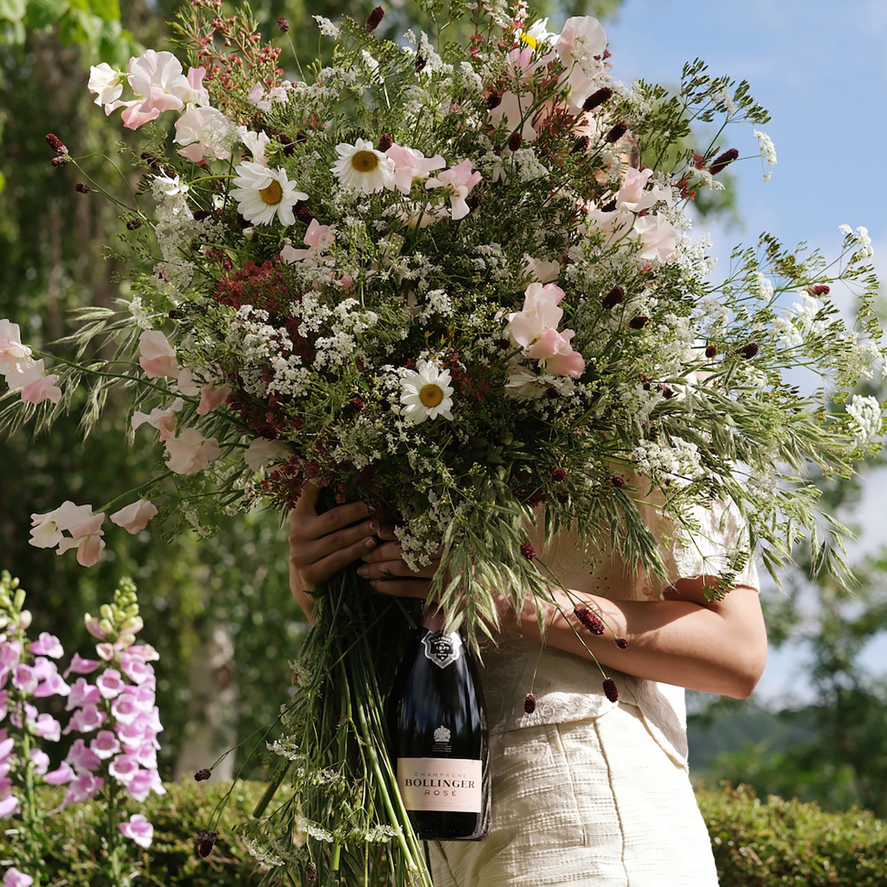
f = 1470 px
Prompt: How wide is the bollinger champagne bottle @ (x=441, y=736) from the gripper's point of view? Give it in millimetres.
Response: About 86 millimetres.

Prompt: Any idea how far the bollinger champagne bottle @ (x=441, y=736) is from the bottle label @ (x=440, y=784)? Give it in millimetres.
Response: About 46 millimetres.

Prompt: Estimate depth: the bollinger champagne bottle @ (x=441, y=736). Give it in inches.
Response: About 53.1 inches.

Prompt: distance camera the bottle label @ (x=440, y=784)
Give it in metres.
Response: About 1.321 metres.

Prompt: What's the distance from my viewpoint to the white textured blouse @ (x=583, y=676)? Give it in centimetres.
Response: About 141.9 centimetres.

